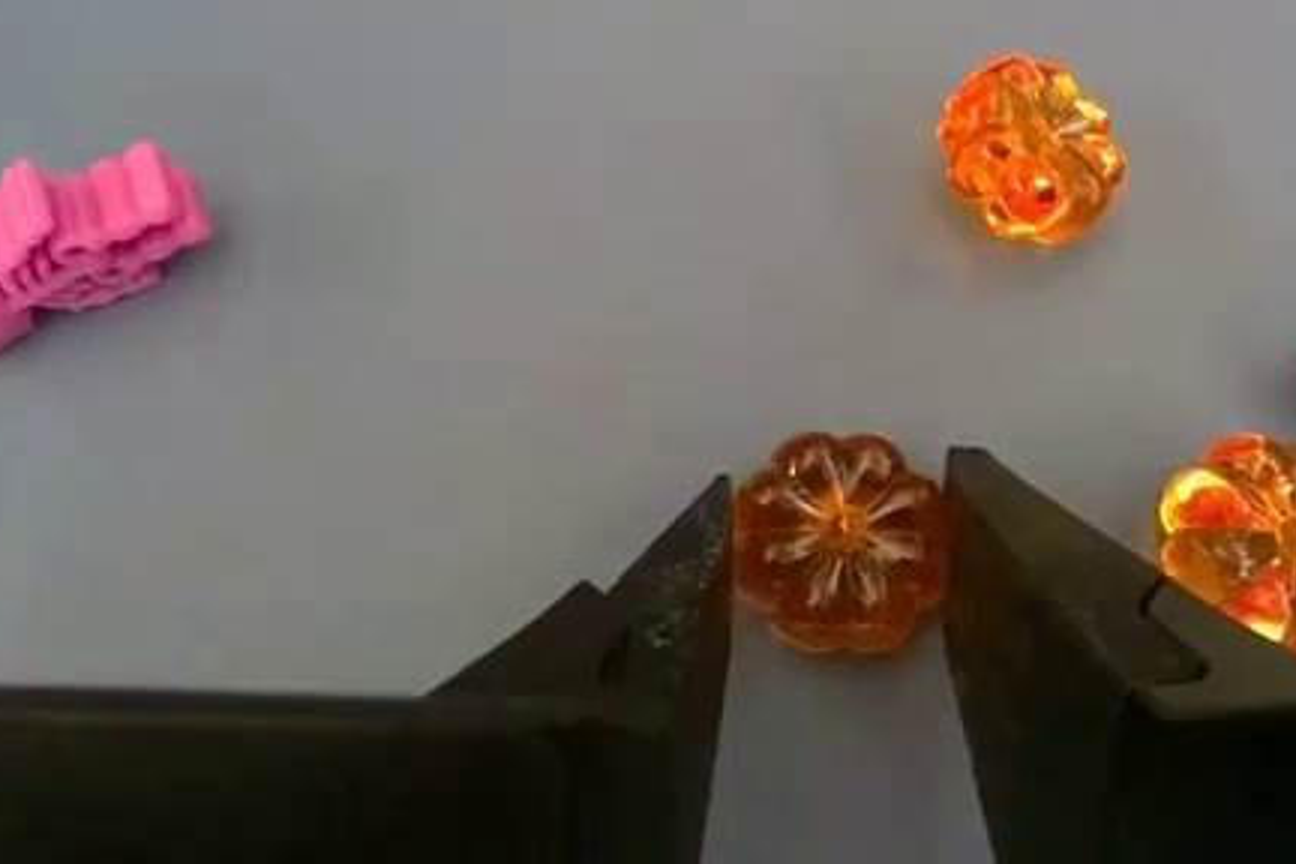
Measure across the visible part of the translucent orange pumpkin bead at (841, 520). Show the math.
True size ≈ 2.2 cm
Edge pixels: (841, 436), (841, 655)
Apparent size = 655 - 436 = 219 px
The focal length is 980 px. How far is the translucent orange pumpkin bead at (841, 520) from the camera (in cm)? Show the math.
Distance from the camera = focal length × true size / apparent size = 980 × 2.2 / 219 = 9.8 cm
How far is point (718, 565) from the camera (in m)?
0.079
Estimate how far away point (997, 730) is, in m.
0.075
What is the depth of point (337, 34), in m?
0.134
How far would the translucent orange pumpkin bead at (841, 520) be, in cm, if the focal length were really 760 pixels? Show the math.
Distance from the camera = focal length × true size / apparent size = 760 × 2.2 / 219 = 7.6 cm
